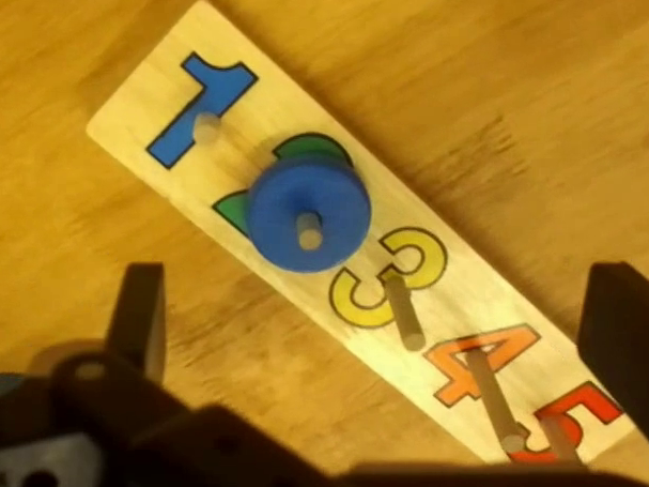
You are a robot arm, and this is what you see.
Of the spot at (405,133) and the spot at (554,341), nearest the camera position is the spot at (405,133).
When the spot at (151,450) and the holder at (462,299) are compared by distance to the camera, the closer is the spot at (151,450).
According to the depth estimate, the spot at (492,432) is 11.6 inches from the camera.
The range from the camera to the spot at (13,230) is 9.7 inches.
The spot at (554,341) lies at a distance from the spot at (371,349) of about 2.5 inches.
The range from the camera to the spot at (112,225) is 9.8 inches.
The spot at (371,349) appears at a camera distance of 10.7 inches.
